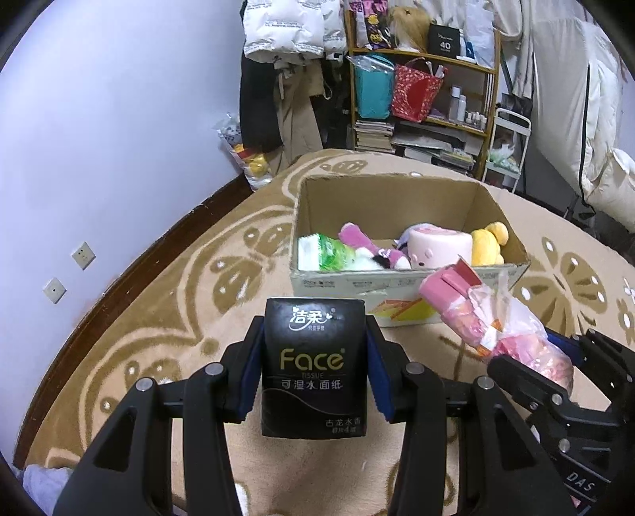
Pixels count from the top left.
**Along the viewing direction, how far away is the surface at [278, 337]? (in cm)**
10.0 cm

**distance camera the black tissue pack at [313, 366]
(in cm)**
9.6 cm

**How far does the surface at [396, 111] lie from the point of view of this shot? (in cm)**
90.8 cm

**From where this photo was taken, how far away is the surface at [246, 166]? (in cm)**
117.7 cm

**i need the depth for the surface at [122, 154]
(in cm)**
68.4 cm

